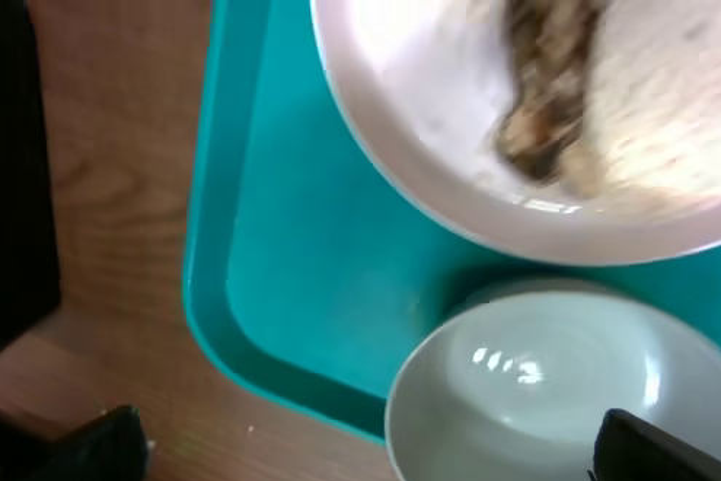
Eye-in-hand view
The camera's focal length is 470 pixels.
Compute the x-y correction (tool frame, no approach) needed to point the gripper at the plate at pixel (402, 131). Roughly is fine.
Right by 1 cm, up by 4 cm.
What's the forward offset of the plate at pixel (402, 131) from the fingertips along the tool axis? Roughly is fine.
11 cm.
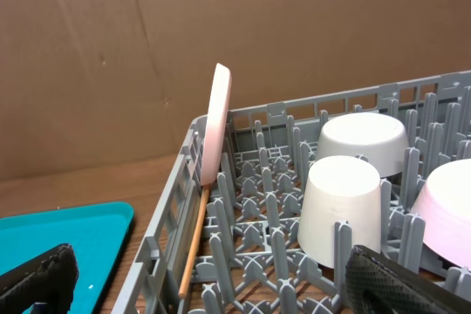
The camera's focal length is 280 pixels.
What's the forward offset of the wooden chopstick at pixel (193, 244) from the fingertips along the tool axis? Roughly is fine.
17 cm.
